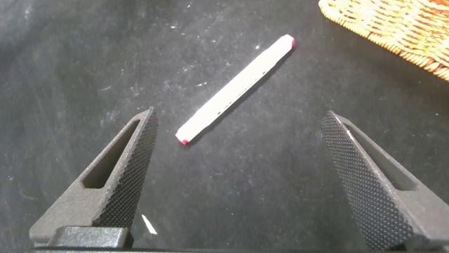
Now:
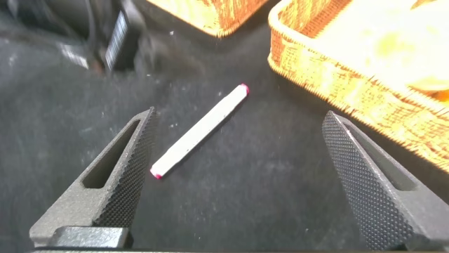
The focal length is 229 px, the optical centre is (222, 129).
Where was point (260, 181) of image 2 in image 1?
[307, 152]
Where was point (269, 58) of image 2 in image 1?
[322, 2]
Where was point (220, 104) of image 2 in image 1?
[257, 60]
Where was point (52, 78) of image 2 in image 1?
[69, 31]
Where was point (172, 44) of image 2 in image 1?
out of view
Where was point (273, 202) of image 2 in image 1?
[323, 177]
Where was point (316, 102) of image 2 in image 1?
[382, 57]
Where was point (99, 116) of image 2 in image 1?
[118, 73]
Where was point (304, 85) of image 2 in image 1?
[369, 34]
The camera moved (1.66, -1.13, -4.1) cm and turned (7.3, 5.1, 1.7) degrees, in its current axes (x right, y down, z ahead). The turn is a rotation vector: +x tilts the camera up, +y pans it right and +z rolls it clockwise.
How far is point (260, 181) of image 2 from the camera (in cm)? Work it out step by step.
In image 1: (307, 152)
Lens distortion: small
With the camera's turn undone = (307, 152) rotated by (-7.3, -5.1, -1.7) degrees = (287, 179)
Disparity in x = 287 - 260 = 27 px
Pixels from centre = 287 - 222 = 65 px
Depth = (focal length · move right - pixels from centre · move ahead) / disparity = (229 · 1.66 - 65 · (-4.1)) / 27 = (380.14 - (-266.5)) / 27 = 646.64 / 27 = 23.9 cm
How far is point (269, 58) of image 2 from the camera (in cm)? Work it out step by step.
In image 1: (322, 2)
Lens distortion: small
With the camera's turn undone = (322, 2) rotated by (-7.3, -5.1, -1.7) degrees = (291, 39)
Disparity in x = 291 - 269 = 22 px
Pixels from centre = 291 - 222 = 69 px
Depth = (focal length · move right - pixels from centre · move ahead) / disparity = (229 · 1.66 - 69 · (-4.1)) / 22 = (380.14 - (-282.9)) / 22 = 663.04 / 22 = 30.1 cm
